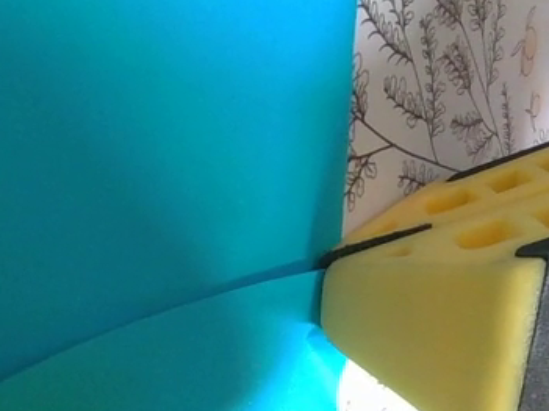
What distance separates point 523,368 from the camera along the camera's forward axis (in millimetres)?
85

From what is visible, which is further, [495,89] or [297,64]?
[495,89]

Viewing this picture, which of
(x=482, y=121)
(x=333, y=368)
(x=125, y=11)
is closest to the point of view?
(x=125, y=11)

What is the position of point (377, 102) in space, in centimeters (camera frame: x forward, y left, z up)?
(11.9, -2.0, 2.0)

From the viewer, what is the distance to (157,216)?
0.273ft

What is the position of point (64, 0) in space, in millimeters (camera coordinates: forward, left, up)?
(71, 22, 22)

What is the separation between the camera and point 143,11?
0.08 m

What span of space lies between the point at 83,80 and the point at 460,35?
3.81 inches

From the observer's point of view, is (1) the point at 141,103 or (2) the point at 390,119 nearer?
(1) the point at 141,103

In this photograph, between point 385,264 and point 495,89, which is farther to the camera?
point 495,89

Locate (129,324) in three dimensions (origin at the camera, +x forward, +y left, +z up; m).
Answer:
(0.082, 0.019, -0.016)

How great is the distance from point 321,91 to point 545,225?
0.04m

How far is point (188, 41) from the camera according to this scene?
84 millimetres

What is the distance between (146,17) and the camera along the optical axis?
0.08 m

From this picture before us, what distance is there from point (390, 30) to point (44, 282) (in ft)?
0.26

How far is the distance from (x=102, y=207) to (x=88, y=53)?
1.8 centimetres

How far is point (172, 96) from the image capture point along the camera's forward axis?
0.272ft

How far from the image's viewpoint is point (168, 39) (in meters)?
0.08

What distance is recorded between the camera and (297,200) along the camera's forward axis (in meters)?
0.10

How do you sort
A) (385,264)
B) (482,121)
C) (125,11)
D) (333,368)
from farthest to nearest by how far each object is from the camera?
(482,121) → (333,368) → (385,264) → (125,11)

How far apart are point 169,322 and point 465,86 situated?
0.317 ft

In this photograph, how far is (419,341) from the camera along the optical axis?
9.4 cm
